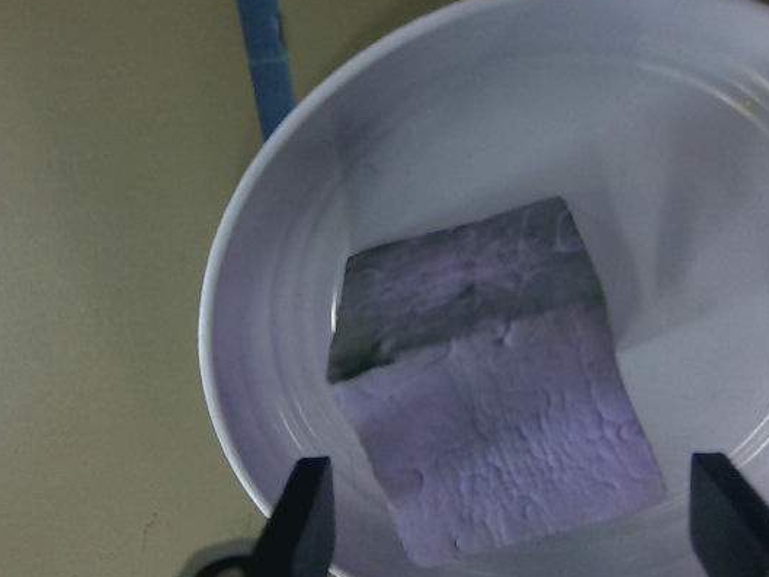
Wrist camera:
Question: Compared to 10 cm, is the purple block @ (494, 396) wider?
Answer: No.

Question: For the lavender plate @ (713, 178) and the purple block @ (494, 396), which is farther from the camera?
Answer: lavender plate

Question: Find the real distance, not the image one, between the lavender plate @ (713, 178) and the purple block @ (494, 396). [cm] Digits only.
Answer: 9.3

